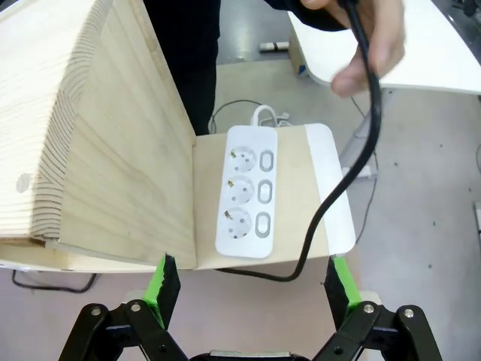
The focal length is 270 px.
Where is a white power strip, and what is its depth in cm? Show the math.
Position in the image: (244, 235)
Opposite edges: (221, 189), (275, 193)
Apparent size = √((275 − 221)² + (193 − 189)²) = 54 px
True size ≈ 6.9 cm
Distance from the camera = focal length × true size ÷ apparent size = 270 × 6.9 ÷ 54 = 34.5 cm
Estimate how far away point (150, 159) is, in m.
0.216
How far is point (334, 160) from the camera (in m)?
0.386
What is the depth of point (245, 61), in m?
1.655
